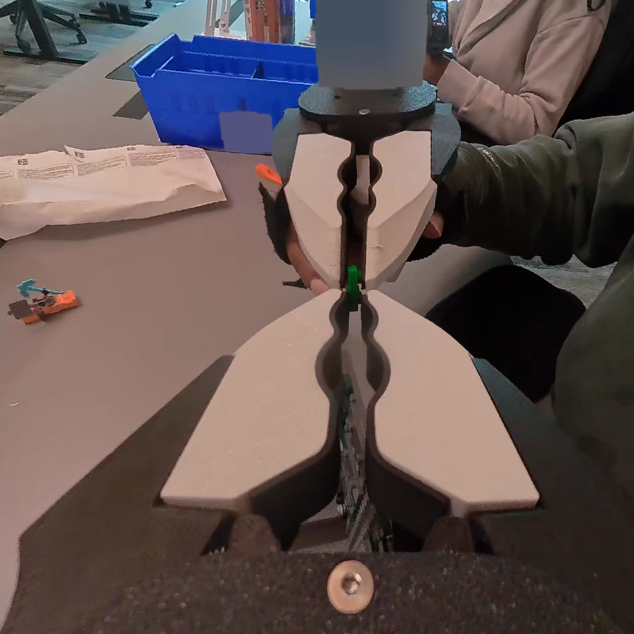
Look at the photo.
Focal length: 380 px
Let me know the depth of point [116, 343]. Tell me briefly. The estimated depth of point [116, 343] from the camera is 36.2 cm.
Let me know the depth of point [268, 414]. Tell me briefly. The estimated depth of point [268, 414] from the camera is 8.0 cm.
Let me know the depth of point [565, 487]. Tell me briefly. The estimated depth of point [565, 487] from the camera is 6.1 cm.
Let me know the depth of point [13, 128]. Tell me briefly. The estimated depth of point [13, 128] from the camera is 63.8 cm.
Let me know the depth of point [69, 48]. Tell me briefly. The estimated depth of point [69, 48] from the camera is 296.3 cm.
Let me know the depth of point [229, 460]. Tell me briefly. The estimated depth of point [229, 460] from the camera is 7.1 cm.
